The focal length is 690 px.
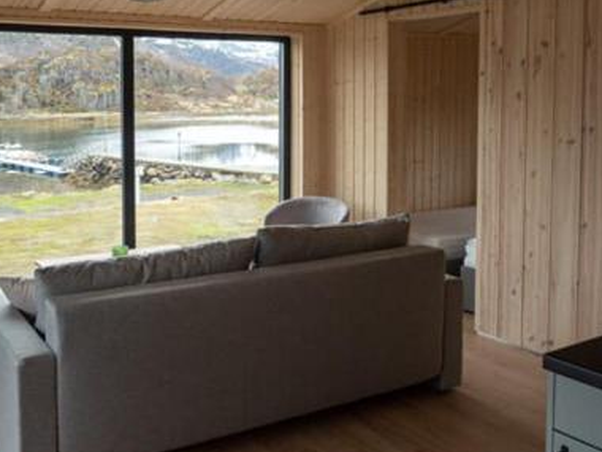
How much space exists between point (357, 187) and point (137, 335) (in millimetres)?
3661

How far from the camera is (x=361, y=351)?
3755 millimetres

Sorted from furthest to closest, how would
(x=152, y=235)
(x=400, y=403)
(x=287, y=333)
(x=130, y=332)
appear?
(x=152, y=235) > (x=400, y=403) > (x=287, y=333) > (x=130, y=332)

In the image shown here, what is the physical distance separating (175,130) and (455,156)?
2611mm

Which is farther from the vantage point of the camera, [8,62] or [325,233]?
[8,62]

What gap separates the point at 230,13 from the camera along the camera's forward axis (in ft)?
18.4

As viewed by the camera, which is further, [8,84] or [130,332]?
[8,84]

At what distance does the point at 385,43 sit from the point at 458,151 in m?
1.43

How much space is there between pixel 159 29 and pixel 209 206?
5.44ft

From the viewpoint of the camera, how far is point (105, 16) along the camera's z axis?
16.5ft

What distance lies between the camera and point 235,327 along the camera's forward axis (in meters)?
3.22

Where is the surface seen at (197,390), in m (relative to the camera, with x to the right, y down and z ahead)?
(-0.48, 0.72, 3.17)

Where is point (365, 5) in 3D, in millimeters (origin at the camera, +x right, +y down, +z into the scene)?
(516, -1876, 5880)

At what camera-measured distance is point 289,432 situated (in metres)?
3.62

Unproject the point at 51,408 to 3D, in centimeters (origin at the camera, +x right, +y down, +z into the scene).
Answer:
(-102, 73, 276)

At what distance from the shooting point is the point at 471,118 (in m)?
6.76

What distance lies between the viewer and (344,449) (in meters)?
3.50

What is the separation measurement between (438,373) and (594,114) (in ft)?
6.08

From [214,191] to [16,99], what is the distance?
201 cm

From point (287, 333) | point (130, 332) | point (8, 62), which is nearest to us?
point (130, 332)

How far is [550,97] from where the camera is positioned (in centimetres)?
478

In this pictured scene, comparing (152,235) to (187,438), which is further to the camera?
(152,235)

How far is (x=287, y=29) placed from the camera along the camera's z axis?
614cm
